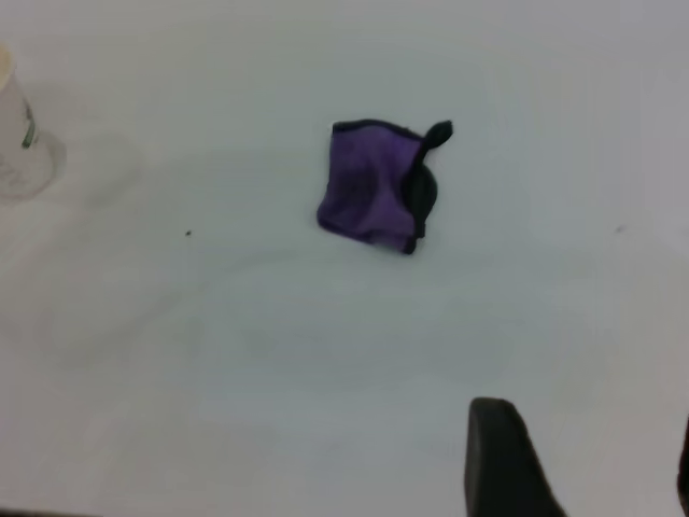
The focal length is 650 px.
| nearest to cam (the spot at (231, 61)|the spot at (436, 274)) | the spot at (436, 274) |
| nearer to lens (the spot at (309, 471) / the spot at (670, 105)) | the spot at (309, 471) |
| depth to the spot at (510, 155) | 23.9 inches |
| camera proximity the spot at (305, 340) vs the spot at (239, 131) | the spot at (305, 340) |
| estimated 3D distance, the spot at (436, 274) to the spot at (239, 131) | 9.6 inches |
